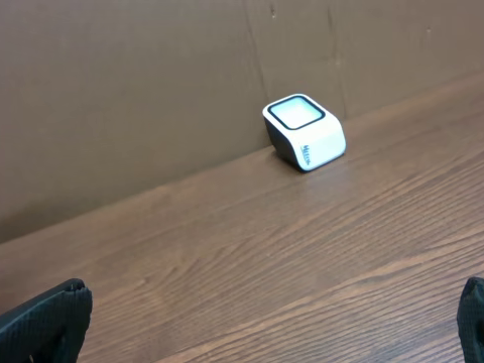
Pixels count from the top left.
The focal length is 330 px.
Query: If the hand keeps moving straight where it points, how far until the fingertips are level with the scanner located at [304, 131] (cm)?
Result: 40.9 cm
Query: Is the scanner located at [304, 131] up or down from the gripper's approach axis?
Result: Down
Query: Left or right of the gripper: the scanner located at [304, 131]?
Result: Right
